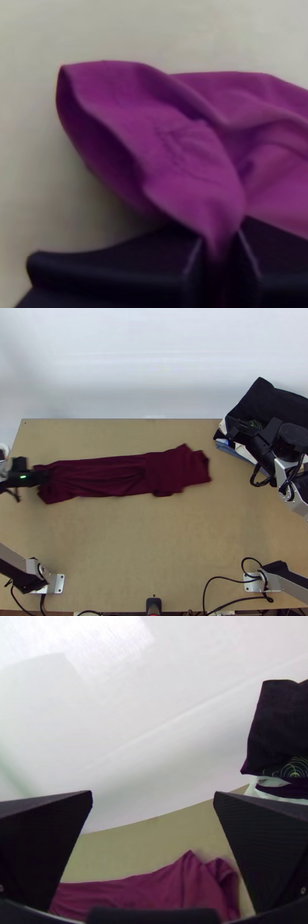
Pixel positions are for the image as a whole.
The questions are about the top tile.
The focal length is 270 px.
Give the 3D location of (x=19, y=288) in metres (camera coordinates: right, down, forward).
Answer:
(-0.067, 0.060, 0.102)

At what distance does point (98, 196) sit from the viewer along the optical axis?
118 mm

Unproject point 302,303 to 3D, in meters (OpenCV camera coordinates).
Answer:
(0.023, 0.026, 0.035)

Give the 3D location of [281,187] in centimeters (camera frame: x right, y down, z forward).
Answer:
(7.3, 2.0, 14.1)

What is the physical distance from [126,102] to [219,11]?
94 millimetres

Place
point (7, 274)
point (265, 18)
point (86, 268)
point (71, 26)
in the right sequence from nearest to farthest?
point (86, 268) < point (7, 274) < point (71, 26) < point (265, 18)

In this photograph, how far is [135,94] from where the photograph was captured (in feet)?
0.373

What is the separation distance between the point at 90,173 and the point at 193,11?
11.0 cm

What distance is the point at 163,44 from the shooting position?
0.137 m

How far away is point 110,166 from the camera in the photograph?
4.26 inches

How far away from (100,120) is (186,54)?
6.4cm

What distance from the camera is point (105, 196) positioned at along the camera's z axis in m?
0.119

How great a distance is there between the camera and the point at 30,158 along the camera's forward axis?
113 millimetres

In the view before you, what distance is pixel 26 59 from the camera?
0.119m

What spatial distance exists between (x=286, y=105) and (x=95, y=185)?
0.390 ft

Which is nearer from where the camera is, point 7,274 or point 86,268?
point 86,268

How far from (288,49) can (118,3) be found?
119 mm

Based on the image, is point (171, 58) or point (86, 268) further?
point (171, 58)

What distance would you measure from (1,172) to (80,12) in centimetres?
9.0

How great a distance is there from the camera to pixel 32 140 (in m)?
0.115

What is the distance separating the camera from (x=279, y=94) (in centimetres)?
14.8

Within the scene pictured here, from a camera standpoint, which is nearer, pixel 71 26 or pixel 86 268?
pixel 86 268

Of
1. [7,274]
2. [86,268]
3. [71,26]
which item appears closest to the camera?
[86,268]
